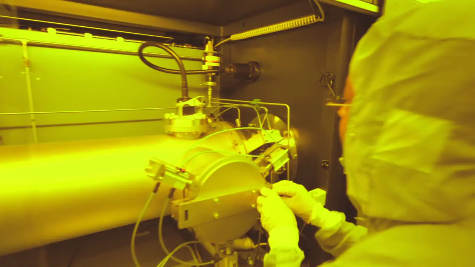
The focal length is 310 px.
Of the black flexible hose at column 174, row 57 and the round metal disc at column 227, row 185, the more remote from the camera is the black flexible hose.
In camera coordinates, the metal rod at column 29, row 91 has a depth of 1093 millimeters.
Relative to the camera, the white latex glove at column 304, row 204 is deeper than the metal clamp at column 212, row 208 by 126 millimeters.
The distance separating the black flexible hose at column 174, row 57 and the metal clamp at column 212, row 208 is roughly 621 millimeters.
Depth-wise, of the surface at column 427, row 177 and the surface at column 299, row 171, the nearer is the surface at column 427, row 177.
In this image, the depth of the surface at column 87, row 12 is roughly 1229 millimeters.
